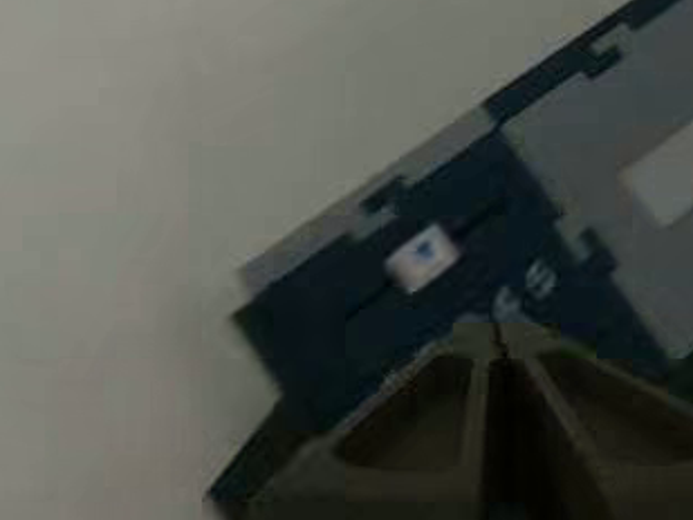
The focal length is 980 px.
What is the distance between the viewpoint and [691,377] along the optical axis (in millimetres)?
318

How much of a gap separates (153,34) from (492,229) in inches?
7.35

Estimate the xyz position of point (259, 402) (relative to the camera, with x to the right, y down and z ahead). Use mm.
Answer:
(-34, 57, 400)

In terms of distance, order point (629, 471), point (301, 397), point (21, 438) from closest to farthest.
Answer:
point (629, 471), point (301, 397), point (21, 438)

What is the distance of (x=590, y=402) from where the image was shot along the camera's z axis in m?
0.103

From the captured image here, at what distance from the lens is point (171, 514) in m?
0.394

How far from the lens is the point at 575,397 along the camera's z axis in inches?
4.15

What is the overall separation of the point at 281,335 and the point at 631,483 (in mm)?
236

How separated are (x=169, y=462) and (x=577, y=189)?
0.194m

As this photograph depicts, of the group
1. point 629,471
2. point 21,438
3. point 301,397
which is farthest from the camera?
point 21,438

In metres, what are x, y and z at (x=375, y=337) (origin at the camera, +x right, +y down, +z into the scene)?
(0.010, 0.024, 0.316)

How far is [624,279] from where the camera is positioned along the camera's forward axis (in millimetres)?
322

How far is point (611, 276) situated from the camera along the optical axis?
0.322 metres

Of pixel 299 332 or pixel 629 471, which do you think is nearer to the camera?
pixel 629 471

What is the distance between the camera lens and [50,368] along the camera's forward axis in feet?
1.320

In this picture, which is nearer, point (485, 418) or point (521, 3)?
point (485, 418)

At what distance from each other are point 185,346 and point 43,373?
0.056 m

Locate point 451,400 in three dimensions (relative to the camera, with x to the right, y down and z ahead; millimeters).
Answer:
(12, 15, 106)

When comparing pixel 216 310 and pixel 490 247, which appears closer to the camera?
pixel 490 247

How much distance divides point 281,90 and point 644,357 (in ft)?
0.633

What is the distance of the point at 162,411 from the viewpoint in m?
0.400

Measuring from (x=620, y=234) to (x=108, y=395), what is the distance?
211 mm

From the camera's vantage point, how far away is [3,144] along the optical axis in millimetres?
415
